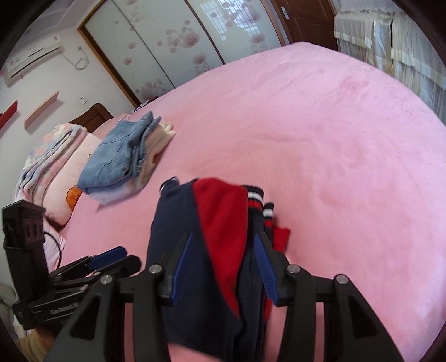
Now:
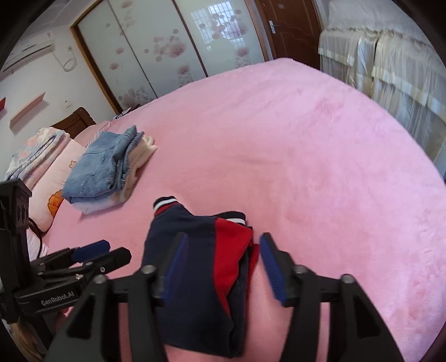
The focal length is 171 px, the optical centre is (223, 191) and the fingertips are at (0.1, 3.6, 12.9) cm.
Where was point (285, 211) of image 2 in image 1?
[319, 190]
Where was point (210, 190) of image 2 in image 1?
[233, 170]
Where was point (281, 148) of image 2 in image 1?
[309, 125]
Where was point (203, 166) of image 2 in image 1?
[225, 146]
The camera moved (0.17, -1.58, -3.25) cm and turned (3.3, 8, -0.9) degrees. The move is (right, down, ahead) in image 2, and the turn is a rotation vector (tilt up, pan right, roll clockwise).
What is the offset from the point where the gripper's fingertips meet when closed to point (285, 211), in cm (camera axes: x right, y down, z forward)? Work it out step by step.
In image 1: (319, 190)
Lens distortion: noticeable, but triangulation still works here
Without the rotation = (319, 190) rotated by (-3.3, -8, 0.9) degrees = (290, 201)
Parallax in y = 201 - 211 = -10 px
Pixels from centre = 201 - 191 = 10 px
Depth = (focal length * move down - pixels from centre * move ahead) / parallax = (171 * (-1.58) - 10 * (-3.25)) / (-10) = (-270.18 - (-32.5)) / (-10) = -237.68 / (-10) = 23.8 cm
Right of the camera ≈ 9.1 cm
Down from the camera ≈ 2.8 cm
From the fingertips = (right, down, depth) - fingertips = (9.1, 2.8, 23.8) - (0.1, 3.6, 12.9) = (9.0, -0.8, 10.9) cm
Between the fingers? no
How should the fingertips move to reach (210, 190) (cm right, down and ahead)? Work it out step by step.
In image 1: (233, 170)
Lens distortion: small
Without the rotation = (233, 170) rotated by (-3.3, -8, 0.9) degrees = (209, 180)
Parallax in y = 180 - 190 = -10 px
Pixels from centre = 180 - 191 = -11 px
Depth = (focal length * move down - pixels from centre * move ahead) / parallax = (171 * (-1.58) - (-11) * (-3.25)) / (-10) = (-270.18 - 35.75) / (-10) = -305.93 / (-10) = 30.6 cm
Right of the camera = (x - centre x) * depth / focal length = (210 - 223) * 30.6 / 171 = -2.3 cm
Down from the camera = (y - centre y) * depth / focal length = (190 - 191) * 30.6 / 171 = -0.2 cm
From the fingertips = (right, down, depth) - fingertips = (-2.3, -0.2, 30.6) - (0.1, 3.6, 12.9) = (-2.4, -3.8, 17.7) cm
Between the fingers? no
